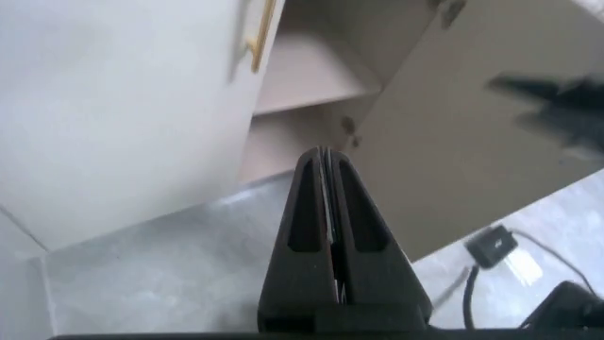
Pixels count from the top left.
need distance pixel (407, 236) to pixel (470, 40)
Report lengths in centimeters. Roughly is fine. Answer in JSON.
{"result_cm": 54}

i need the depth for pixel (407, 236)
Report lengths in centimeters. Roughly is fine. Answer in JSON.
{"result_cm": 90}

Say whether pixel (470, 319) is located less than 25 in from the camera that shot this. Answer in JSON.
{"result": false}

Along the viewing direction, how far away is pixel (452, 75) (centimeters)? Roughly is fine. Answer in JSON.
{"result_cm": 62}

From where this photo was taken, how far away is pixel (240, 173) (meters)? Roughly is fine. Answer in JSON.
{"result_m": 0.82}

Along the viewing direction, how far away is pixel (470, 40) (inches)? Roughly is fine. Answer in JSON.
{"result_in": 23}

